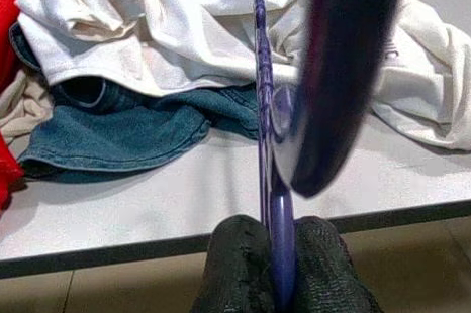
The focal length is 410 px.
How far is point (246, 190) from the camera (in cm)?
28.2
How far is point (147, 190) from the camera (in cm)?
28.4
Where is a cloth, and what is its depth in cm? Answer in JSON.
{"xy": [436, 96], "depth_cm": 30.8}
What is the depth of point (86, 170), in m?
0.295
